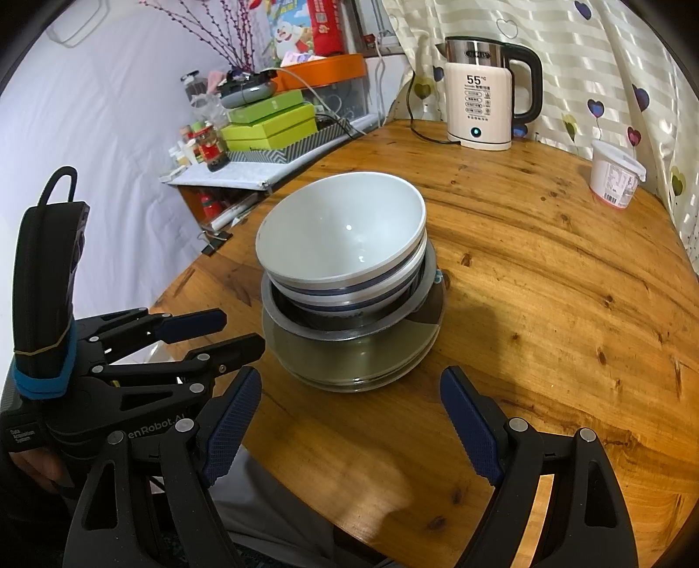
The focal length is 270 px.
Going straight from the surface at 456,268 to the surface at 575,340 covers 14 cm.
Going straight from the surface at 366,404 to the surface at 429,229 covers 20 cm.
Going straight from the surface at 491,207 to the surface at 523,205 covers 5 cm.
